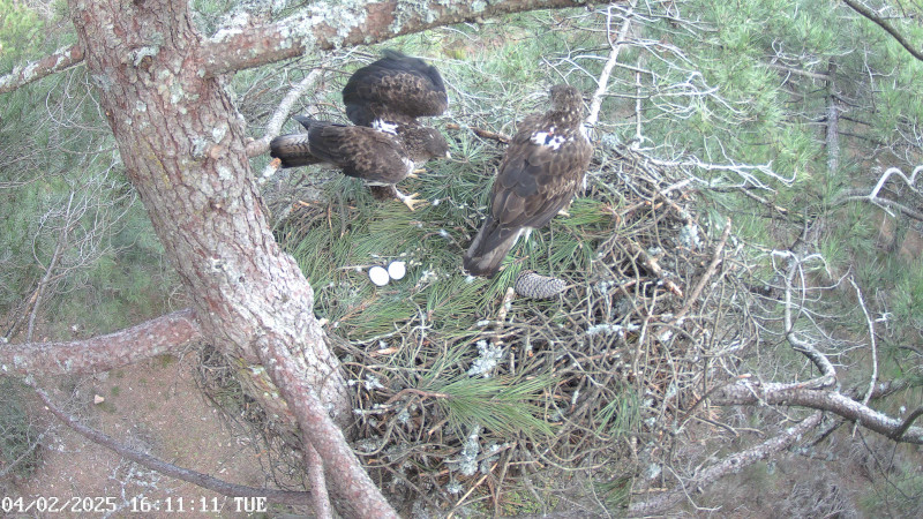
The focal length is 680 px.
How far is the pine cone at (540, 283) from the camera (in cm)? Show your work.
Edge pixels: (517, 277), (565, 290)
Real size ≈ 19.5 cm
Apparent size = sqrt((565 - 517)^2 + (290 - 277)^2) = 50 px
Distance = focal length * real size / apparent size = 680 * 19.5 / 50 = 265.2 cm
